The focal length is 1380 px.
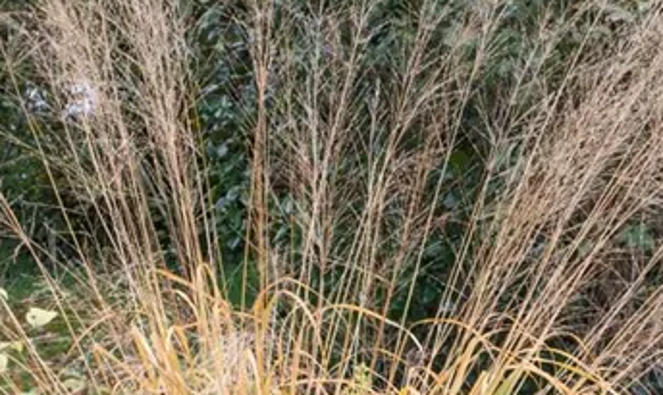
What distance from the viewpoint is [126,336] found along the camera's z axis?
134 inches

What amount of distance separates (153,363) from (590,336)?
106 cm

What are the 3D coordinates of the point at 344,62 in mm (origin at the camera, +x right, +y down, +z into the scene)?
(35, -355, 3670)

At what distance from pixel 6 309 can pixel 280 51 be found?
4.78ft

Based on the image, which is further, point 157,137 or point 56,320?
point 56,320

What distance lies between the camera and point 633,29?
3.61 meters

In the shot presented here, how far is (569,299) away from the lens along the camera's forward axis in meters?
3.40

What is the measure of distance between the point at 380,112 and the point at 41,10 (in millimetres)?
1301

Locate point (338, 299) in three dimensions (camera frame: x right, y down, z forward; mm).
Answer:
(22, 323, 4339)

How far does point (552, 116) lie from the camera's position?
3.38 meters

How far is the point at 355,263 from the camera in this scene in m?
3.68

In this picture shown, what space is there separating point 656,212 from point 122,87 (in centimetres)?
158

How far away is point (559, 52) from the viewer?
4480 mm

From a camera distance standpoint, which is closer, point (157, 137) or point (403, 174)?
point (157, 137)

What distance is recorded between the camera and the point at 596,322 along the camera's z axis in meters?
3.78

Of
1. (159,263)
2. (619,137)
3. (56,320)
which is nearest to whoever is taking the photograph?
(619,137)

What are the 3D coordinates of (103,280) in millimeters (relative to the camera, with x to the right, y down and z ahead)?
(-619, 227, 3779)

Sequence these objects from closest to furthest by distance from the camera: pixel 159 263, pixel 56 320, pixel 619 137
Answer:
pixel 619 137
pixel 159 263
pixel 56 320

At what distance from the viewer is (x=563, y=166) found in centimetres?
310

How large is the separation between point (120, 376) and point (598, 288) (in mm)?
1861

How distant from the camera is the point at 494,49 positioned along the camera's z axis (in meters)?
4.25

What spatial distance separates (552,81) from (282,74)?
1104mm

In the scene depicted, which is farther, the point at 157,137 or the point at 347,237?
the point at 347,237
